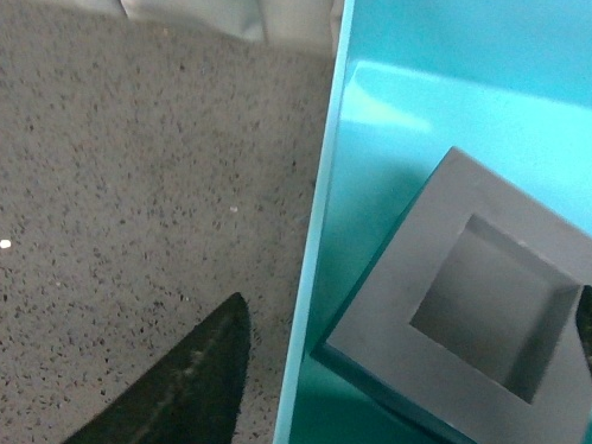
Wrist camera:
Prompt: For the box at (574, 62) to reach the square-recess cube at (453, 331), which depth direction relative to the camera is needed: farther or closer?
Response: closer

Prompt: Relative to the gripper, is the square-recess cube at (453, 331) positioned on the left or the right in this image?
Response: right

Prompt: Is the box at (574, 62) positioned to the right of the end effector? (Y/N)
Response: Y

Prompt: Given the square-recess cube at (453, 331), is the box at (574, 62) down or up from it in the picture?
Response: up

